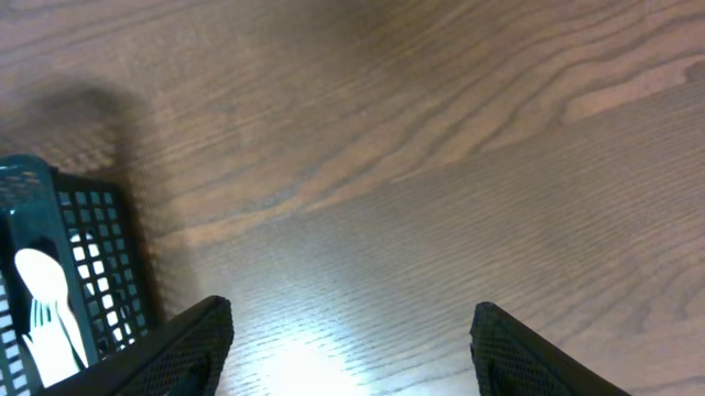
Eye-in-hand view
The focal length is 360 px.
The straight-line distance between the gripper tips and the white spoon at <40, 270> is 31.9 cm.
